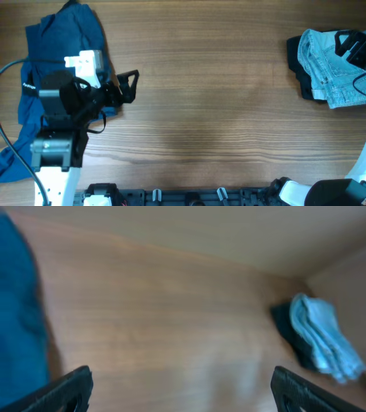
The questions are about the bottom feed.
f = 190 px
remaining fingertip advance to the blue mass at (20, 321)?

6.7 in

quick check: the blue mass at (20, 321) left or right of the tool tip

left

